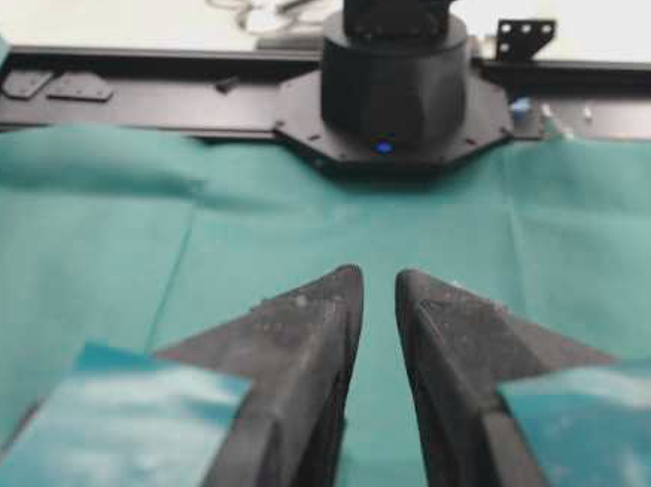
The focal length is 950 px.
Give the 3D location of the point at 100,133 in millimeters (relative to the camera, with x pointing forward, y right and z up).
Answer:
(788, -185, 91)

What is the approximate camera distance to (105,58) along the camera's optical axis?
958mm

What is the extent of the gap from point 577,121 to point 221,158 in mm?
323

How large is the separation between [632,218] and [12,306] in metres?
0.459

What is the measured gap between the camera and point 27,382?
0.585 m

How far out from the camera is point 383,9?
2.427 feet

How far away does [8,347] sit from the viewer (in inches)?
24.03

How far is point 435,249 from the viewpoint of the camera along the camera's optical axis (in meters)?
0.703

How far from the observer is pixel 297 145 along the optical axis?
78.5cm

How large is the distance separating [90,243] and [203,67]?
0.305 m

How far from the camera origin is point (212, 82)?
93.5 centimetres

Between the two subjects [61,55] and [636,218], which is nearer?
[636,218]

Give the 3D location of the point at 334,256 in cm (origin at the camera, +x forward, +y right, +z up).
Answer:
(69.9, 0.7, -1.0)

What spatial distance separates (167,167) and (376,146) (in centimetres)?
16.8

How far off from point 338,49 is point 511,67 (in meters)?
0.232

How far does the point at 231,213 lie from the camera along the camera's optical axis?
733 mm

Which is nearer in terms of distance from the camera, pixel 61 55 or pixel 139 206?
pixel 139 206

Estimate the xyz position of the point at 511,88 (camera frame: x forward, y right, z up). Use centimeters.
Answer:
(90.8, 17.9, 14.9)

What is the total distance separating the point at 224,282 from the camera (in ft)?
2.223

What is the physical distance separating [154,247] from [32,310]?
101 mm
